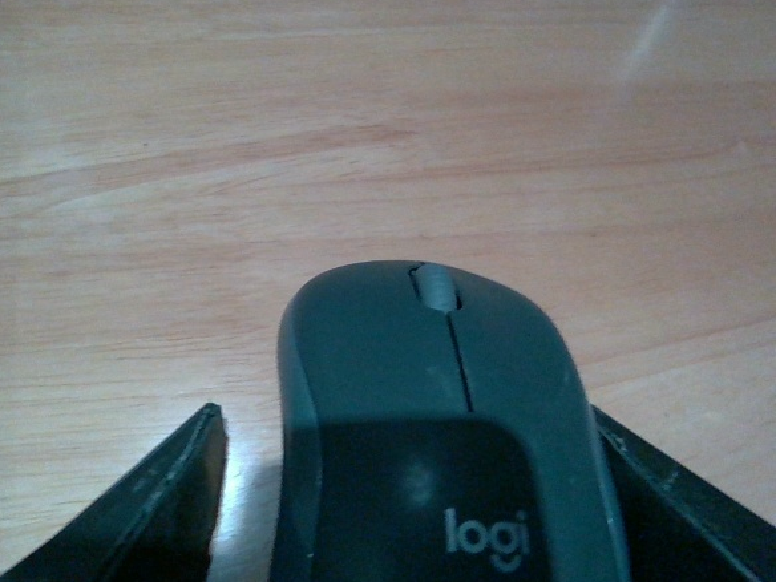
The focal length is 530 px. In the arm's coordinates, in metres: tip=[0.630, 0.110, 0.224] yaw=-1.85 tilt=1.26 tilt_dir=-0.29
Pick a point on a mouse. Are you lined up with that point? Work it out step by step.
Mouse: at (429, 367)
Where the gripper would land if lowered straight down: (392, 425)
Error right in the picture ≈ 0.003 m
Error up in the picture ≈ 0.000 m
Picture right, in the arm's axes = (cos(yaw), sin(yaw)) = (cos(-1.85), sin(-1.85)) = (-0.276, -0.961)
Picture up, in the arm's axes = (-sin(yaw), cos(yaw)) = (0.961, -0.276)
Move = error right · picture right + error up · picture up = 0.003 · (-0.276, -0.961) + 0.000 · (0.961, -0.276) = (-0.001, -0.003) m
Target = tip + move = (0.630, 0.110) + (-0.001, -0.003) = (0.629, 0.107) m
Distance to move = √((-0.001)² + (-0.003)²) = 0.003 m
Lined up (within 0.02 m)? 0.003 < 0.02, so yes
